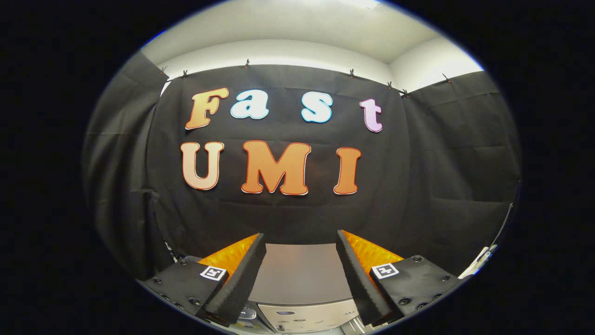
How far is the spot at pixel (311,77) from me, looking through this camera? I'd estimate 0.858 m.
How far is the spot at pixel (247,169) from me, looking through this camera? I'd estimate 0.798 m.
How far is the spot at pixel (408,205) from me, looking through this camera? I'd estimate 0.946 m.
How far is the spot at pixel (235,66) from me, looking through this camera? I'd estimate 0.763 m.
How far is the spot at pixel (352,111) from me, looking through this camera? I'd estimate 0.899 m.
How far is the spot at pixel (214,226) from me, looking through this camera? I'd estimate 0.761 m.
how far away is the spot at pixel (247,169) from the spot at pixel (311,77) Estimated: 0.834 m.
